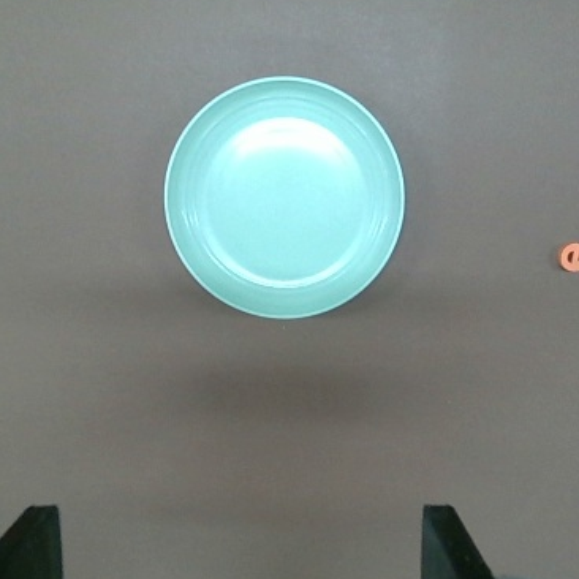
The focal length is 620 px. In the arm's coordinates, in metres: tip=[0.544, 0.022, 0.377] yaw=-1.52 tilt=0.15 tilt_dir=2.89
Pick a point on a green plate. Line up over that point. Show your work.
Green plate: at (285, 177)
Spot straight below the gripper: (289, 259)
Error right in the picture ≈ -0.002 m
Error up in the picture ≈ 0.070 m
Picture right, in the arm's axes = (cos(yaw), sin(yaw)) = (cos(-1.52), sin(-1.52)) = (0.051, -0.999)
Picture up, in the arm's axes = (-sin(yaw), cos(yaw)) = (0.999, 0.051)
Move = error right × picture right + error up × picture up = -0.002 × (0.051, -0.999) + 0.070 × (0.999, 0.051) = (0.070, 0.006) m
New position = tip + move = (0.544, 0.022) + (0.070, 0.006) = (0.614, 0.028) m
Distance to move = √(0.070² + 0.006²) = 0.070 m
Lined up before the move (within 0.02 m)? 0.070 ≥ 0.02, so no
